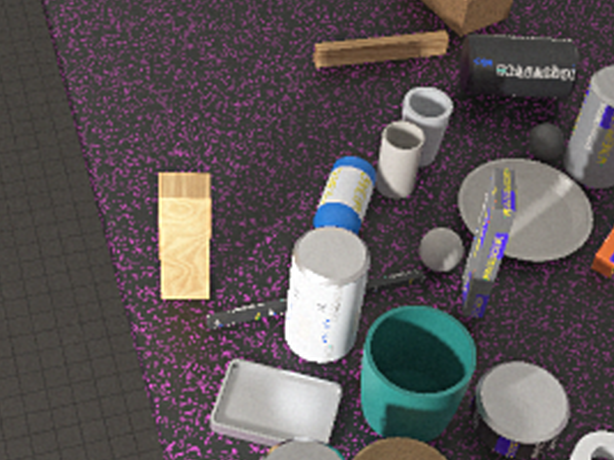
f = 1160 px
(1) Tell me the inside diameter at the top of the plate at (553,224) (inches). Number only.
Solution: 5.2
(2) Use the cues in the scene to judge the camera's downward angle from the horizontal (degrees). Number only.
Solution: 49
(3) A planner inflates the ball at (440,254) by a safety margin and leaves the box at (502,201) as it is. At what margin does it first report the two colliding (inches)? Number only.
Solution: 0.3
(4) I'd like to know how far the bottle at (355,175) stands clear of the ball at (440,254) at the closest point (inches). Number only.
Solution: 2.4
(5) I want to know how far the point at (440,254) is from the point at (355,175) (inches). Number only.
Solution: 4.7
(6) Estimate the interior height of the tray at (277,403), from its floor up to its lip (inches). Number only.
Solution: 0.4
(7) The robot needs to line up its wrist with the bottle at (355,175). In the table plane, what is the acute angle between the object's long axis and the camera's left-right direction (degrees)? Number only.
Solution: 74
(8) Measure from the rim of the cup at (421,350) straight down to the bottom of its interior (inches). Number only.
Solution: 3.3
